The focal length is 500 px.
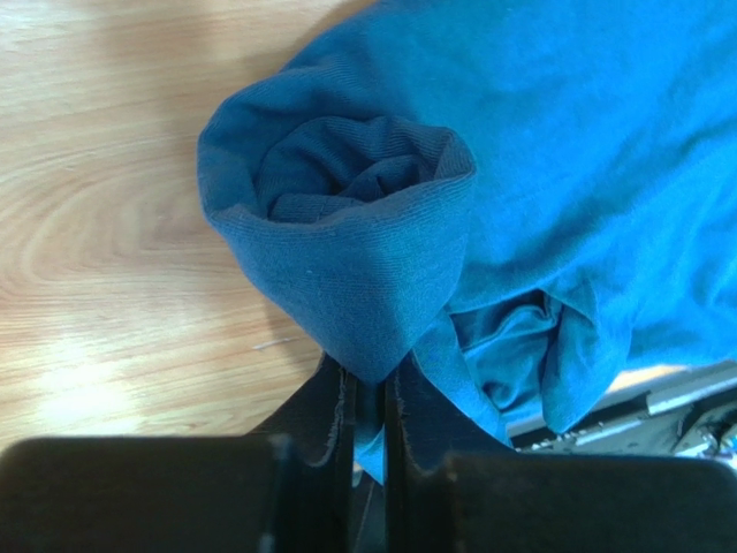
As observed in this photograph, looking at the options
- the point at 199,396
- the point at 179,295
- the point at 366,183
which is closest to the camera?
the point at 366,183

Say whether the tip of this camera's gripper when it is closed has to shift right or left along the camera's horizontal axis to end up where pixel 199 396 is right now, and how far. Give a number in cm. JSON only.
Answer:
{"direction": "left", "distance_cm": 6.4}

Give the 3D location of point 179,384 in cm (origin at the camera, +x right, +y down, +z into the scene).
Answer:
(-6.7, 3.8, 17.5)

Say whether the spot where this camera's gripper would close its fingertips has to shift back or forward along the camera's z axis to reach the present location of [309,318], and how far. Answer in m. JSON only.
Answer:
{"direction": "back", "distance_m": 0.041}

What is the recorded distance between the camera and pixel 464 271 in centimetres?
16.7

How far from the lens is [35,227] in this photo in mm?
121

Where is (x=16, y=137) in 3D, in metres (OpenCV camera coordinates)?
(-0.075, -0.030, 0.107)

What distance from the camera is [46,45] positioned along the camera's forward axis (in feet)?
0.320

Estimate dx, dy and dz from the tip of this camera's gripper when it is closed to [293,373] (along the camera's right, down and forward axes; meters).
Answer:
(-0.030, 0.018, 0.042)

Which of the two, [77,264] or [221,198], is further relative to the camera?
[77,264]

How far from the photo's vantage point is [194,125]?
11.6 centimetres

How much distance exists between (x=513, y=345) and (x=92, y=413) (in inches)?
6.24

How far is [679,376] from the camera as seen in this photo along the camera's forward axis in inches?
12.83

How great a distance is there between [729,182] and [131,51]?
0.198 metres

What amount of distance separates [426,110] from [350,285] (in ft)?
0.174

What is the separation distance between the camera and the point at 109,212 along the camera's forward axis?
12.5 cm

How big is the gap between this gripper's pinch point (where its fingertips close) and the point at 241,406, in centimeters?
7.5

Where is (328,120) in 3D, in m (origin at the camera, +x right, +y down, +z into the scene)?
(-0.010, -0.038, 0.120)

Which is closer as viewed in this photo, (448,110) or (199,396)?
(448,110)

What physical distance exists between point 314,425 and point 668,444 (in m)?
0.408

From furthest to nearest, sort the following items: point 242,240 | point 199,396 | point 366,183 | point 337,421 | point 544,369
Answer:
point 544,369, point 199,396, point 366,183, point 242,240, point 337,421

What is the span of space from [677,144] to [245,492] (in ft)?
0.588

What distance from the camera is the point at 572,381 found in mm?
204

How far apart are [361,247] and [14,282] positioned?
96mm

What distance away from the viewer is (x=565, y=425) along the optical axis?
0.721 ft

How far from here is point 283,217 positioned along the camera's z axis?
12.1 centimetres
